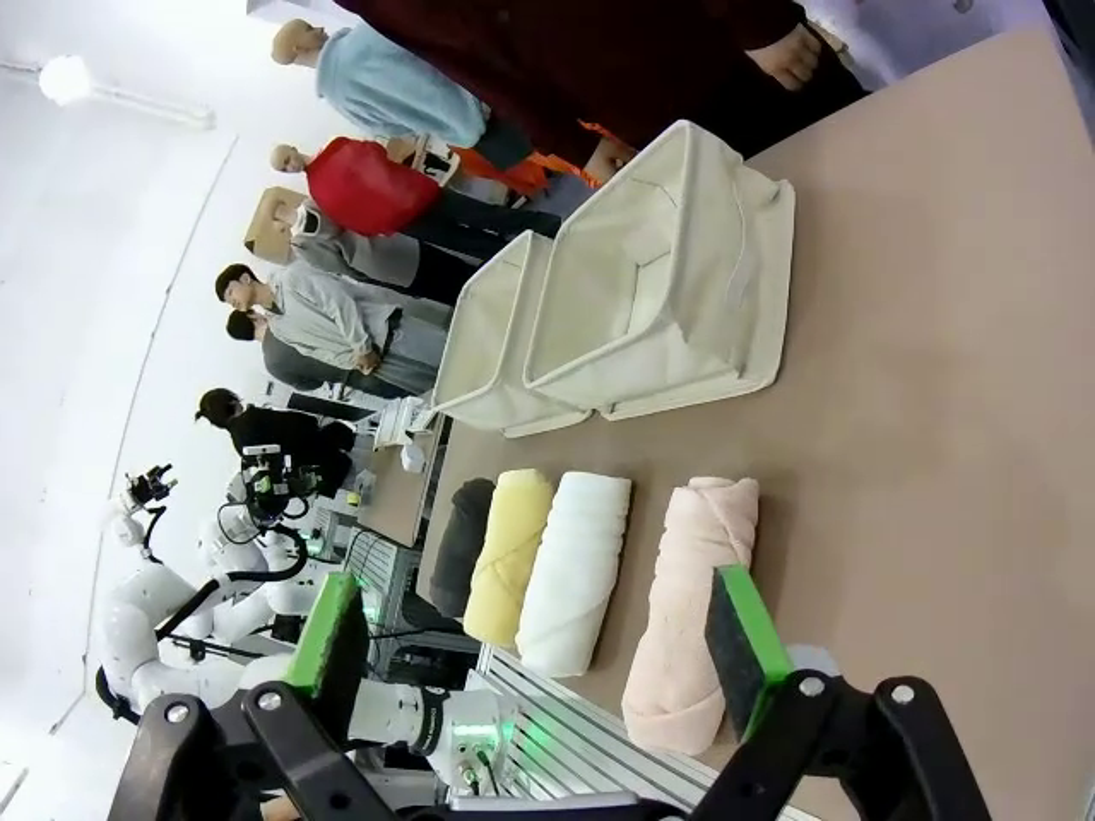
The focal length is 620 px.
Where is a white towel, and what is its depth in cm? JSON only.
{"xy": [572, 582], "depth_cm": 59.8}
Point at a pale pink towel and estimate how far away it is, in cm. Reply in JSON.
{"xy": [674, 705], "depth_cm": 41.2}
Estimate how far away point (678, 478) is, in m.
0.597
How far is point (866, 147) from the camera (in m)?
0.469
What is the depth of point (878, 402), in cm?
40.8
